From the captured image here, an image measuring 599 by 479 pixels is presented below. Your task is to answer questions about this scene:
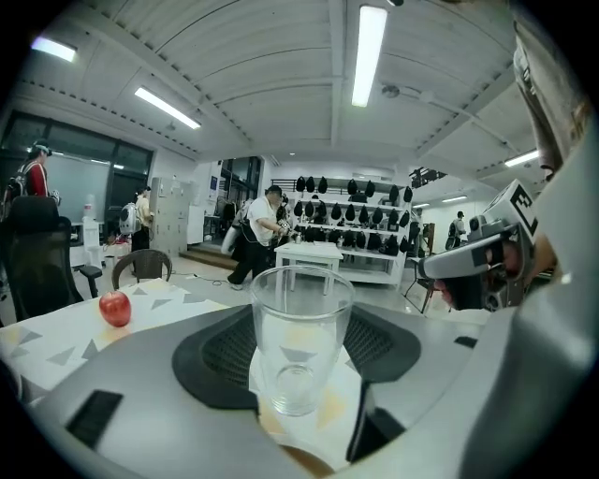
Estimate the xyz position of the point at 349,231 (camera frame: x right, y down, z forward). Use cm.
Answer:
(84.6, -7.4, 222.8)

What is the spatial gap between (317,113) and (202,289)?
3.32m

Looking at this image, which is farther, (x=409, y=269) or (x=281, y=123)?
(x=409, y=269)

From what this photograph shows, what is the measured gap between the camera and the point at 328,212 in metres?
2.50

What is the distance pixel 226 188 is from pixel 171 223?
123.67 inches

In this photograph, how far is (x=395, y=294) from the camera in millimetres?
2006

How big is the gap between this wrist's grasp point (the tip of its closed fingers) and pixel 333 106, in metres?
2.42

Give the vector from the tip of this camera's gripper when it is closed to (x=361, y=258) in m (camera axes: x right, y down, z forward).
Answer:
(1.646, 0.535, 3.337)

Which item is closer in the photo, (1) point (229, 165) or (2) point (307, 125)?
(2) point (307, 125)

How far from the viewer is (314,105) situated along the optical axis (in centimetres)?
175.5

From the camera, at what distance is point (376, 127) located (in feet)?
6.57

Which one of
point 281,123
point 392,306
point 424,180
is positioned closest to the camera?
point 392,306

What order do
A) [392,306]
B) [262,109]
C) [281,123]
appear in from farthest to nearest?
[281,123] → [262,109] → [392,306]

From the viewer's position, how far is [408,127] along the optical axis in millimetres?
1732

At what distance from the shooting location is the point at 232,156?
3177 mm

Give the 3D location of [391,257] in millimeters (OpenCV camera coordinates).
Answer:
(1612, 374, 2153)

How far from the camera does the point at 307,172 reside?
746.7 centimetres

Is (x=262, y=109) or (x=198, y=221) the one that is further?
(x=198, y=221)

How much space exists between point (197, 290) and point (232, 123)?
3006mm

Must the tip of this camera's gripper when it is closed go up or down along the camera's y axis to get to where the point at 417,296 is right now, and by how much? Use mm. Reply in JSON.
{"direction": "down", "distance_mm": 971}

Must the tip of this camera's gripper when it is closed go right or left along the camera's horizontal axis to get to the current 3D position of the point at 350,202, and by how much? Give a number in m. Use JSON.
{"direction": "right", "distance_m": 0.861}

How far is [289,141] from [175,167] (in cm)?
302.8

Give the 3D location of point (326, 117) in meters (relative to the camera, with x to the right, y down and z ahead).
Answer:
(0.497, -2.081, 2.020)

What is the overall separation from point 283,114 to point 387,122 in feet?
5.95

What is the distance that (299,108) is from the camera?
1.88 meters

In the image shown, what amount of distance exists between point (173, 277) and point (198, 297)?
231.0 cm

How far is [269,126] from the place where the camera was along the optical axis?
2.40m
